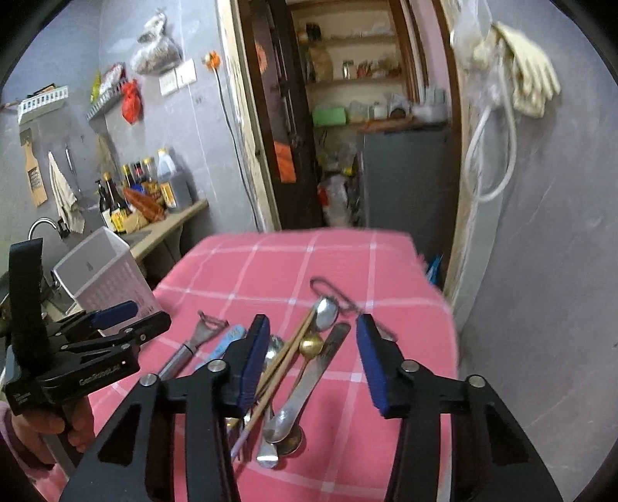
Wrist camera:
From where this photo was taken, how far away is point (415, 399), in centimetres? 5.9 cm
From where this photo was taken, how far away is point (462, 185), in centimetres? 63.3 cm
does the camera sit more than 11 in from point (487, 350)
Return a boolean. True
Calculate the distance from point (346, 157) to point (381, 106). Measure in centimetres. 52.6 cm
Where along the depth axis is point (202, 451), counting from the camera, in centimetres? 3.9 cm
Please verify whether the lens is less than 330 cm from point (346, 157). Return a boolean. True
